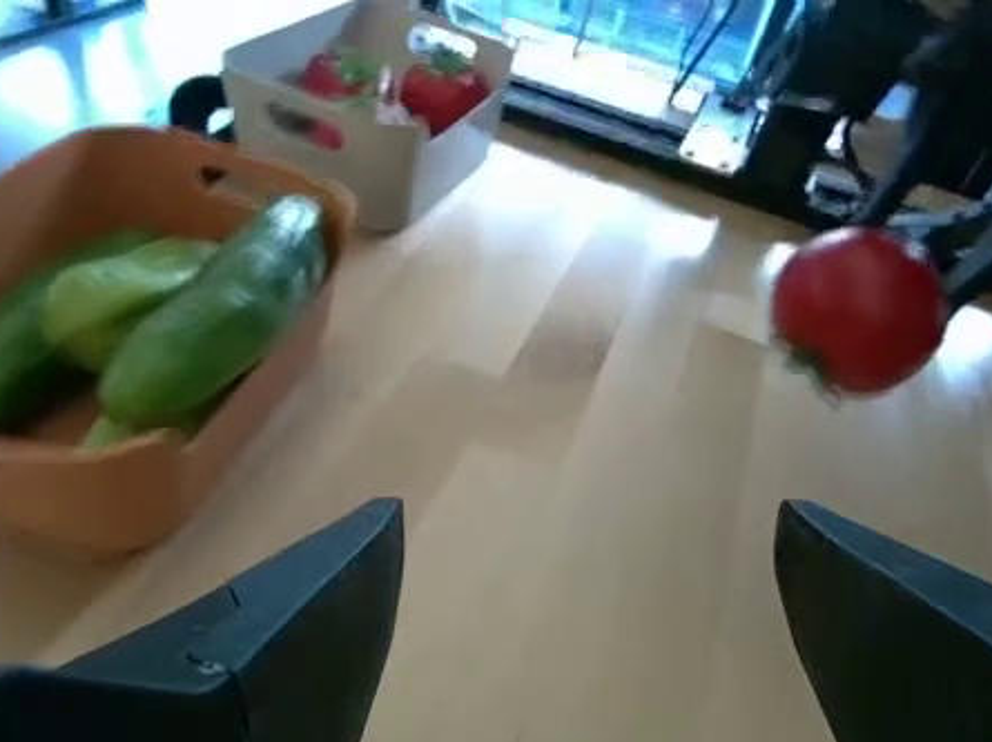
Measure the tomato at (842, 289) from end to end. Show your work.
True span ≈ 6.8 cm
Endpoints: (800, 247), (920, 367)
Span in the image = √((920 - 800)² + (367 - 247)²) = 170 px
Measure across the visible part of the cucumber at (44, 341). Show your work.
True span ≈ 4.5 cm
Endpoints: (7, 294), (75, 380)
Span in the image = √((75 - 7)² + (380 - 294)²) = 110 px
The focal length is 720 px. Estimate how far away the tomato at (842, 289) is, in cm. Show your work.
Distance = focal length · true span / span in the image = 720 · 6.8 / 170 = 28.8 cm
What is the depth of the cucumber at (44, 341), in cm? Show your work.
Distance = focal length · true span / span in the image = 720 · 4.5 / 110 = 29.5 cm
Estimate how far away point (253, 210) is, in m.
0.372
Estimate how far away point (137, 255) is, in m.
0.319
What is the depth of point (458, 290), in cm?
45.2
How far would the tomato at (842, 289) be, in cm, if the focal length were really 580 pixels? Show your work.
Distance = focal length · true span / span in the image = 580 · 6.8 / 170 = 23.2 cm
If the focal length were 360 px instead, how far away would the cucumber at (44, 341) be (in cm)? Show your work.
Distance = focal length · true span / span in the image = 360 · 4.5 / 110 = 14.7 cm
